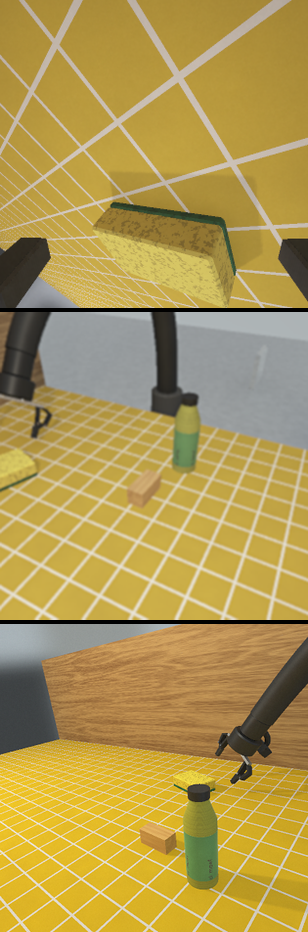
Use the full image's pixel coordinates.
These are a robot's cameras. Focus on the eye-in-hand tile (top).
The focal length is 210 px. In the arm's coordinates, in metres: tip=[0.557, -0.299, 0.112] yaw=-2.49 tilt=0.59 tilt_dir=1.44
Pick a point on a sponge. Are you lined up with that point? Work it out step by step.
Sponge: pixel (171, 248)
Where the gripper would land: (202, 172)
Gap right in the picture ≈ -0.004 m
Gap up in the picture ≈ -0.042 m
Picture right, in the arm's axes = (cos(yaw), sin(yaw)) = (cos(-2.49), sin(-2.49)) = (-0.795, -0.606)
Picture up, in the arm's axes = (-sin(yaw), cos(yaw)) = (0.606, -0.795)
Move = gap right × picture right + gap up × picture up = -0.004 × (-0.795, -0.606) + (-0.042) × (0.606, -0.795) = (-0.022, 0.036) m
Goal = tip + move = (0.557, -0.299) + (-0.022, 0.036) = (0.535, -0.263) m
Distance to move = √((-0.022)² + 0.036²) = 0.042 m
Lined up (within 0.02 m)? 0.042 ≥ 0.02, so no
